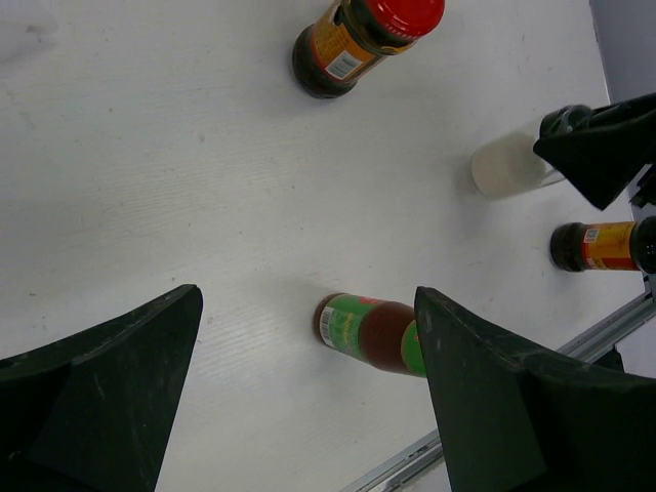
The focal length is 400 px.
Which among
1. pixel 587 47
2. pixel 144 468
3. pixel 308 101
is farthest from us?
pixel 587 47

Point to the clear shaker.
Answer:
(507, 166)

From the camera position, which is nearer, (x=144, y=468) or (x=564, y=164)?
(x=144, y=468)

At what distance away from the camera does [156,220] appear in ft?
1.043

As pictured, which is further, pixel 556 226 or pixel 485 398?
pixel 556 226

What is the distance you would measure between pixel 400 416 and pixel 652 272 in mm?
321

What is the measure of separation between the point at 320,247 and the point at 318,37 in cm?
17.9

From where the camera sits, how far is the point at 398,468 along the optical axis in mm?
417

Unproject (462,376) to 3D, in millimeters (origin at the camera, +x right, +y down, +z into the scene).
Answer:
(35, 31, 98)

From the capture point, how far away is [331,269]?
1.267ft

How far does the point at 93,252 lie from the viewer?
0.977 feet

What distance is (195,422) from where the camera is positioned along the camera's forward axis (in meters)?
0.328

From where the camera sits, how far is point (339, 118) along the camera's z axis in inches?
15.48

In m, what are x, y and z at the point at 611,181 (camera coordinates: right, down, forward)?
(0.224, -0.052, 0.306)

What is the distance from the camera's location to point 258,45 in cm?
35.7

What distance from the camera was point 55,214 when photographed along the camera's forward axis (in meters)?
0.288

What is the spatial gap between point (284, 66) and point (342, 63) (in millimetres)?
73

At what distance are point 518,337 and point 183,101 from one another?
31.6 centimetres
